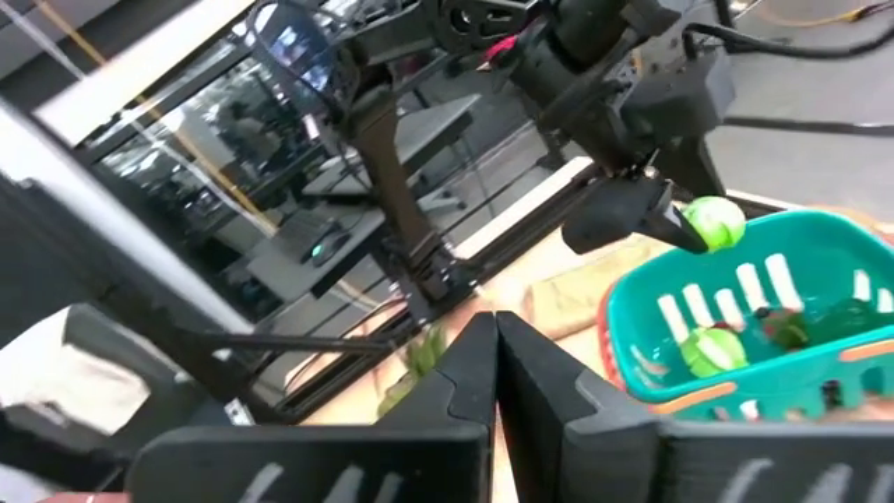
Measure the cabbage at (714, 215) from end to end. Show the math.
Real span: about 4.7 cm
Endpoints: (702, 197), (734, 244)
Apparent span = sqrt((734 - 702)^2 + (244 - 197)^2) = 57 px
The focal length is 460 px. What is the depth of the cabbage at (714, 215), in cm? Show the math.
Depth = focal length * real span / apparent span = 460 * 4.7 / 57 = 37.9 cm
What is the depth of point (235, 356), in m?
0.784
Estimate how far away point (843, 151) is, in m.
1.847
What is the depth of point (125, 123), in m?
3.323
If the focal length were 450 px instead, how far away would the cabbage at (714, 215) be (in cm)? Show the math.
Depth = focal length * real span / apparent span = 450 * 4.7 / 57 = 37.1 cm
